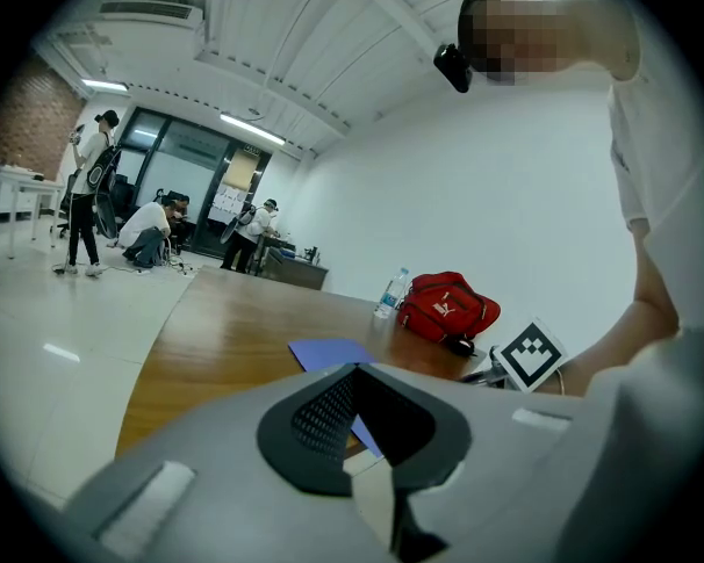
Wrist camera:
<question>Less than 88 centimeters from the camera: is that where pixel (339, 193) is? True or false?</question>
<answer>False</answer>
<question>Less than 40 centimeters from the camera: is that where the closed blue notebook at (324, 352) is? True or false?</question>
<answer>True</answer>
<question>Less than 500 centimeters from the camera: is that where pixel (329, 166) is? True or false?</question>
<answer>True</answer>
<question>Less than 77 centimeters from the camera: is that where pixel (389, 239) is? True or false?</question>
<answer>False</answer>
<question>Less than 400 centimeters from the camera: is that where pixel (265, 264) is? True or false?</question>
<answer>True</answer>
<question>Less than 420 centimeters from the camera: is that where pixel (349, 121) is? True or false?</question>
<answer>True</answer>
